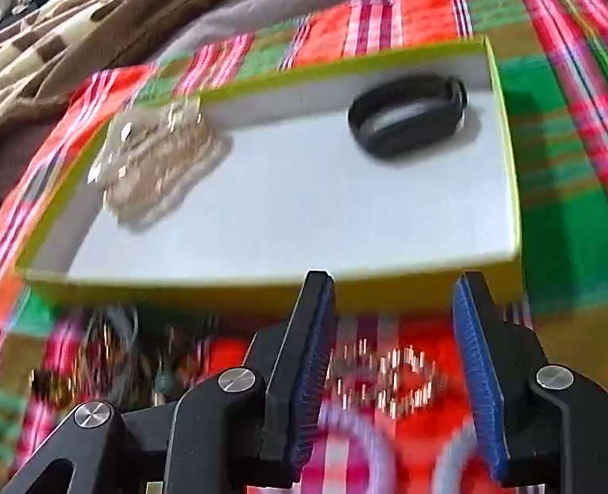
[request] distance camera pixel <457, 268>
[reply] Around 158 millimeters.
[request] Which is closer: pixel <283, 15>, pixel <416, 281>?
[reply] Pixel <416, 281>.
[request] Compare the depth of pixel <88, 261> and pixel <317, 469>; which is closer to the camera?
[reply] Pixel <317, 469>.
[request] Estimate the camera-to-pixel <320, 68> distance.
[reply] Around 277 millimeters.
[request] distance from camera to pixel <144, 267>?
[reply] Around 264 millimeters.
